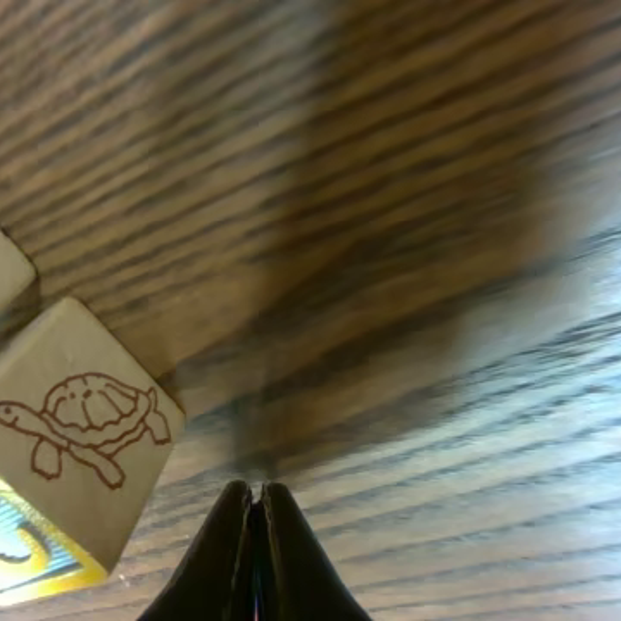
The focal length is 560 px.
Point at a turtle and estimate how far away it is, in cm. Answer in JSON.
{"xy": [95, 414], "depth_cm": 8.6}
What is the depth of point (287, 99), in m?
0.067
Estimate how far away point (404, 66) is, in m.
0.062
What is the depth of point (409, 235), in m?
0.072
